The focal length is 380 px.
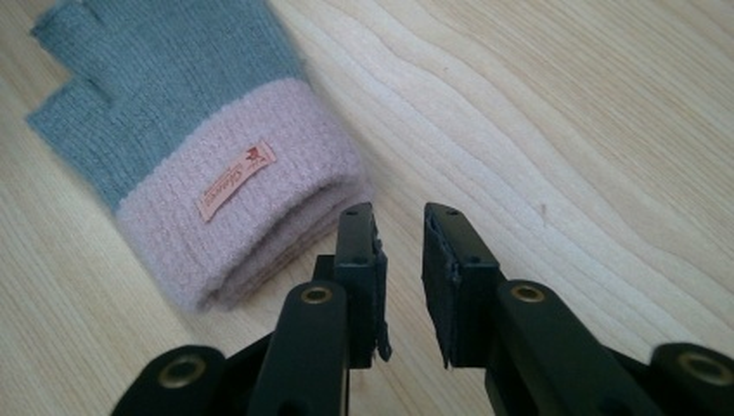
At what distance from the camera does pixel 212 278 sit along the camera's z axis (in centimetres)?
12.1

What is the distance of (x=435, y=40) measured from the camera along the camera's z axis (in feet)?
0.58

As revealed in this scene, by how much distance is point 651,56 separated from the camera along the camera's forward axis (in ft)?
0.56

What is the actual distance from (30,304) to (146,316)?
0.05 meters

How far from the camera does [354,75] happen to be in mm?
174

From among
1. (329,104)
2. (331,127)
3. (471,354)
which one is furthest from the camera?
(329,104)

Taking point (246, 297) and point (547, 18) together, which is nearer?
point (246, 297)

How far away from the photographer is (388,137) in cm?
16.6

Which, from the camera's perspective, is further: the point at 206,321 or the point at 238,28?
the point at 238,28

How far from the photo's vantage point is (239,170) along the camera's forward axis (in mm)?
130

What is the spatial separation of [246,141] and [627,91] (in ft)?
0.54

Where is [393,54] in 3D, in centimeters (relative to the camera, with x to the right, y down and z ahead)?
(1.3, -7.1, 17.5)

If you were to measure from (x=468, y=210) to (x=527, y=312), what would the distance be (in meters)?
0.10

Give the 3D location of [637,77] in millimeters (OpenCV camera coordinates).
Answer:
(122, -59, 167)

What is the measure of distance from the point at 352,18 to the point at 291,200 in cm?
10.6

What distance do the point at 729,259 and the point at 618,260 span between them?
4.3cm

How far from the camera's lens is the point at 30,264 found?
15.9cm

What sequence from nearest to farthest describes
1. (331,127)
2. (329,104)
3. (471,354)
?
(471,354)
(331,127)
(329,104)

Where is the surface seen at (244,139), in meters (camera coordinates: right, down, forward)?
(-0.044, -0.025, 0.135)

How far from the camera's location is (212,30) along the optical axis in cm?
17.1

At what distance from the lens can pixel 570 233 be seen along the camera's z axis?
153 mm

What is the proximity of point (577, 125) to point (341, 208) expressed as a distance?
0.358ft

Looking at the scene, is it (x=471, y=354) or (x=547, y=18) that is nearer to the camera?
(x=471, y=354)
